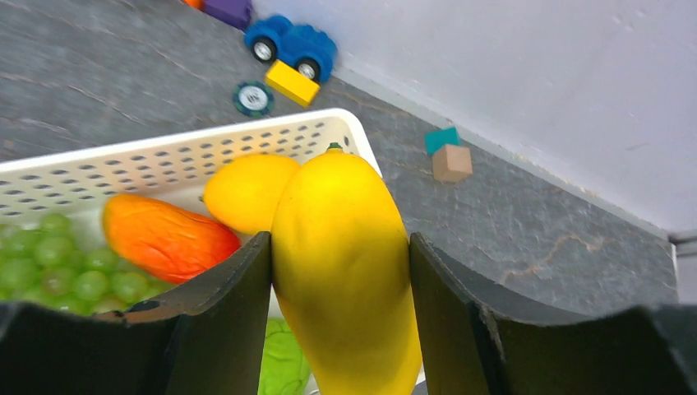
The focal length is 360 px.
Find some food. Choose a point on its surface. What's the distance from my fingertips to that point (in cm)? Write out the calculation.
Where the fingertips would meet: pixel (342, 238), depth ~ 15.0 cm
Food: pixel (175, 243), depth ~ 24.8 cm
Ahead = object depth - fingertip depth = 24.8 - 15.0 = 9.8 cm
Right of the fingertips ~ -11.9 cm
Down from the fingertips ~ 1.4 cm
Distance = sqrt(ahead**2 + right**2 + down**2) = sqrt(9.8**2 + (-11.9)**2 + 1.4**2) = 15.5 cm
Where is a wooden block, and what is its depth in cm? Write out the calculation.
Position in the image: (451, 160)
Edges: (433, 164), (471, 162)
Apparent size = sqrt((471 - 433)**2 + (164 - 162)**2) = 38 px
Physical size ~ 4.0 cm
Distance = focal length * physical size / apparent size = 360 * 4.0 / 38 = 37.9 cm
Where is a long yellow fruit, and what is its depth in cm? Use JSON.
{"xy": [339, 242], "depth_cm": 12.5}
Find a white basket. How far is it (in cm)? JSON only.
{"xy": [160, 168], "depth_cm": 26.0}
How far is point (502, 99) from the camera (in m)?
0.394
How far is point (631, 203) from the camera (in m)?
0.474
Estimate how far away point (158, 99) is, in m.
0.327
